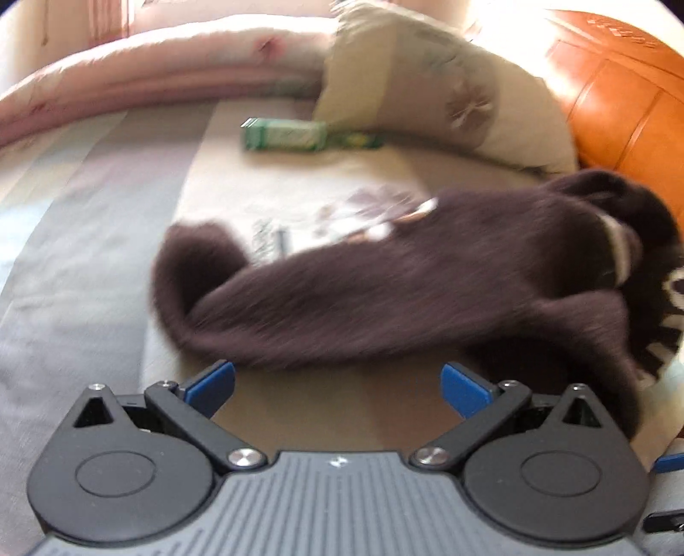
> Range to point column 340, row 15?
Approximately 482mm.
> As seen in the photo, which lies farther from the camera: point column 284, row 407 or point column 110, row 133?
Point column 110, row 133, by depth.
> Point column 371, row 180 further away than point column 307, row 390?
yes
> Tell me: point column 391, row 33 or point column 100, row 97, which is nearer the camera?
It's point column 391, row 33.
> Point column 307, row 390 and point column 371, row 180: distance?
Just about 327mm.
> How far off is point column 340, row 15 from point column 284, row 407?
Looks like 705mm.
